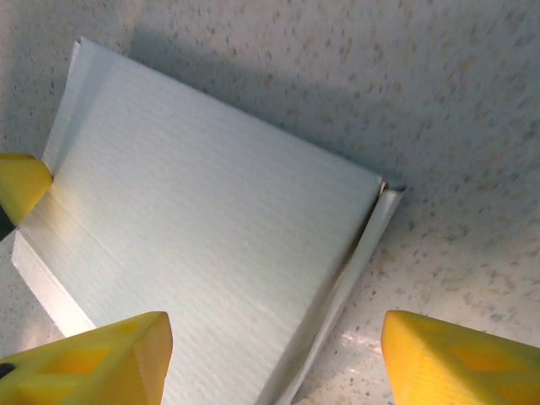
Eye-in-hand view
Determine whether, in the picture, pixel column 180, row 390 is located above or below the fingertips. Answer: below
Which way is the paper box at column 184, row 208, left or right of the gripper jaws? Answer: left
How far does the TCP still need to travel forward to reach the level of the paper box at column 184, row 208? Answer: 6.5 cm
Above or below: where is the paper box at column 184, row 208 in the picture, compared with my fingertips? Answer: above
